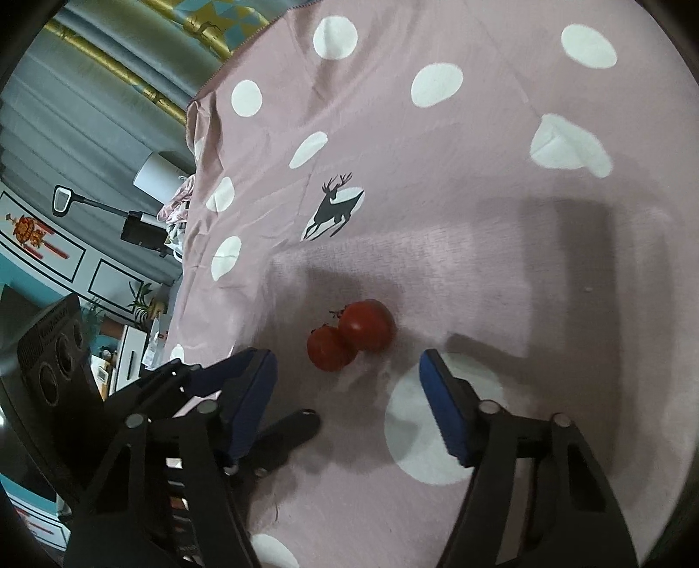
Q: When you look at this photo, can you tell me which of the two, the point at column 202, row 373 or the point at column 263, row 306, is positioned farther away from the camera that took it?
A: The point at column 263, row 306
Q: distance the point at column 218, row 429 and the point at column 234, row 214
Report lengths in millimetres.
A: About 384 mm
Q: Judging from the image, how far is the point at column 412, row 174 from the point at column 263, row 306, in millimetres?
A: About 157 mm
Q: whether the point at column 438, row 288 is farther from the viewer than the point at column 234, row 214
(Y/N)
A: N
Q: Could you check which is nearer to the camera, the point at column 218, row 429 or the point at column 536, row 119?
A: The point at column 218, row 429
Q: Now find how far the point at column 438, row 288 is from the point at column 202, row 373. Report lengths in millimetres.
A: About 152 mm
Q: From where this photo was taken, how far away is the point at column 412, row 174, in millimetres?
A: About 194 mm
